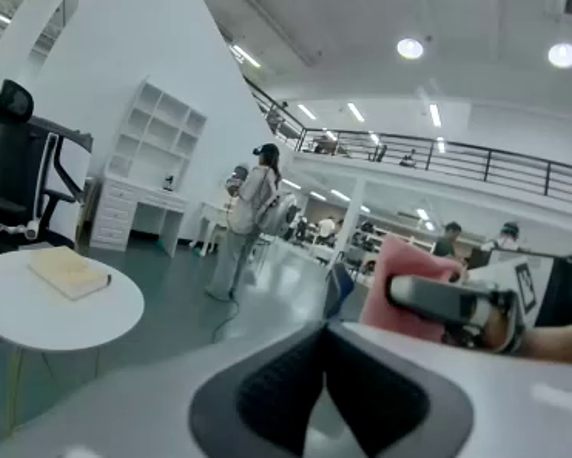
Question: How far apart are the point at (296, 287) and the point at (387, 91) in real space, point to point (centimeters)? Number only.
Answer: 538.0

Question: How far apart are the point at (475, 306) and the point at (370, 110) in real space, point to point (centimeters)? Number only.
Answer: 876.6

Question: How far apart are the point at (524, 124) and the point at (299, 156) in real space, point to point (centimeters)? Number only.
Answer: 596.8

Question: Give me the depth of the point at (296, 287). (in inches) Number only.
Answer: 144.9

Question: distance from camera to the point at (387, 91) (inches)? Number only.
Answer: 201.5

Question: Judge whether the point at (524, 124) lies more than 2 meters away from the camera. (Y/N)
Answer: Y.

